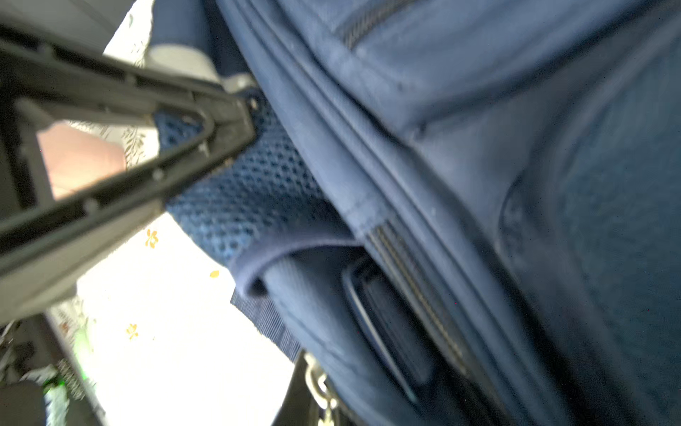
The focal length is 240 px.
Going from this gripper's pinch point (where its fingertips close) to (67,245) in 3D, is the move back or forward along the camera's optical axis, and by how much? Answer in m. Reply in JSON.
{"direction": "back", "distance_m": 0.044}

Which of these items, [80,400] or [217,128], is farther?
[80,400]

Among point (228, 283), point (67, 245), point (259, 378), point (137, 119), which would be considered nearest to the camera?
point (67, 245)

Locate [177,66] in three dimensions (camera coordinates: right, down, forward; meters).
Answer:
(-0.047, -0.042, 0.075)

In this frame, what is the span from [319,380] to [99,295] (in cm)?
28.1

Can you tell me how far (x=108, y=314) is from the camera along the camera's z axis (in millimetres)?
227

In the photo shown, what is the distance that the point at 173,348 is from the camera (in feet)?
0.658

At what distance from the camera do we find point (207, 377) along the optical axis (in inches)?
7.33

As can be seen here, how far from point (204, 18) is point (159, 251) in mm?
207

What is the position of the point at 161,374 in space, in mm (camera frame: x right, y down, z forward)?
(-139, 130, 199)

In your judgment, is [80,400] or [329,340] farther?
[80,400]

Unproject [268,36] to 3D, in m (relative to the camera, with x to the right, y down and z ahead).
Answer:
(-0.021, -0.055, 0.082)

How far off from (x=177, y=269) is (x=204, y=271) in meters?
0.030

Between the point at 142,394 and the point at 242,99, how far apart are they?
25.3 centimetres

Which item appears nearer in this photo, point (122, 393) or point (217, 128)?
point (217, 128)

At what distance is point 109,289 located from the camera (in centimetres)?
23.3

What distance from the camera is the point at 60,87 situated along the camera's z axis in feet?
0.201

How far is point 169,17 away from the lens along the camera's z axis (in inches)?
3.17

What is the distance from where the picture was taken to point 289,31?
8.1 centimetres

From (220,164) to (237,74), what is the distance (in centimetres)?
3.4

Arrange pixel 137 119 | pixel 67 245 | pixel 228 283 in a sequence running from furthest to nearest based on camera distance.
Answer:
pixel 228 283 > pixel 137 119 > pixel 67 245

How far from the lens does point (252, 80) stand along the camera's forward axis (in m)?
0.085

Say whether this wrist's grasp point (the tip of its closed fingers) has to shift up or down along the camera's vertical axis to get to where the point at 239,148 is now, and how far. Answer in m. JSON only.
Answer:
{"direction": "up", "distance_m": 0.068}

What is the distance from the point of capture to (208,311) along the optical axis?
0.198 meters

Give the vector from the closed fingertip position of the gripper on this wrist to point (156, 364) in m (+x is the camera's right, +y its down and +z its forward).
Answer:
(-0.145, 0.074, 0.108)

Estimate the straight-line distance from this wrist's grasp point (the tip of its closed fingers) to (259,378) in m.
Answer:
0.115

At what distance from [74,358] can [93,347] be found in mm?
25
